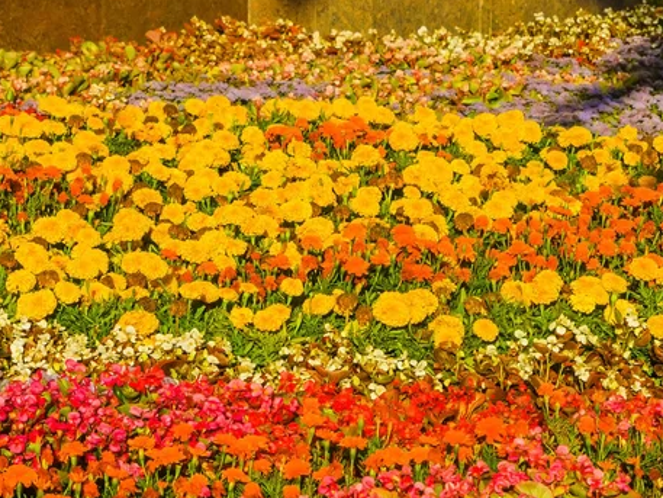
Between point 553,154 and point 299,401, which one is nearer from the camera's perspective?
point 299,401

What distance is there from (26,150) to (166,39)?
297cm

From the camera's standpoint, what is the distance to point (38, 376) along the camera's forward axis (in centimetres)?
514

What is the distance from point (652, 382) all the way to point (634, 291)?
0.66m

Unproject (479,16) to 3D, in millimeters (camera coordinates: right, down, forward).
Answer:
(987, -1548, 10836)

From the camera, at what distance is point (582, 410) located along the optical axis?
5.11m

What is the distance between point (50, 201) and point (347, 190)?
4.09ft

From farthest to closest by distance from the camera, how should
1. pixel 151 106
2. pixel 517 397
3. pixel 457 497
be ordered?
pixel 151 106 → pixel 517 397 → pixel 457 497

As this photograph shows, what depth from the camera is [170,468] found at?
463 cm

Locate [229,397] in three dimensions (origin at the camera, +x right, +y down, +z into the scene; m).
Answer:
(-0.31, 0.46, 5.05)

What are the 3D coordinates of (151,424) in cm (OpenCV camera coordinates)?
(-52, 51, 476)

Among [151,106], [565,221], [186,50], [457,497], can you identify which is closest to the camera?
[457,497]

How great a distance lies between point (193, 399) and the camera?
490 centimetres

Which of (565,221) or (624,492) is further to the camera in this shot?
(565,221)

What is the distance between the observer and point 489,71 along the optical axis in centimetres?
970

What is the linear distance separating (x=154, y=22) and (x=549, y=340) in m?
5.11

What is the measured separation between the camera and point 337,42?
1022 centimetres

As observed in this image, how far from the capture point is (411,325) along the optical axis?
577 centimetres

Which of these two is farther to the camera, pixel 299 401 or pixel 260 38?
pixel 260 38

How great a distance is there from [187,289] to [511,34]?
5.67 meters

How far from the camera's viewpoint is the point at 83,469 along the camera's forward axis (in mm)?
4636

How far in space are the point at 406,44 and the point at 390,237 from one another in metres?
4.06

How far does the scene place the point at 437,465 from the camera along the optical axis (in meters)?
4.53
